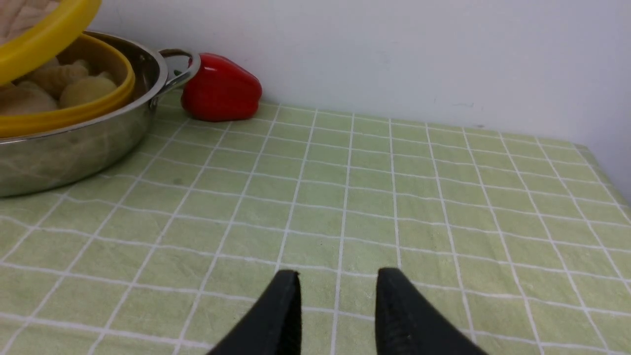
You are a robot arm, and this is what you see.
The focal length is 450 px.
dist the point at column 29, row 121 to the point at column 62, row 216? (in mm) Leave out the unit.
80

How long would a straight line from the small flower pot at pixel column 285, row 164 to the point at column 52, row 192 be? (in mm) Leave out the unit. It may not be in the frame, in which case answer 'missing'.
missing

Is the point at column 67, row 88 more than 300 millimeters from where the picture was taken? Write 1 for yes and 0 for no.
1

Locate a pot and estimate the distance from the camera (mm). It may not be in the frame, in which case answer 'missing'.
column 98, row 143, 385 millimeters

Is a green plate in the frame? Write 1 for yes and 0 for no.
0

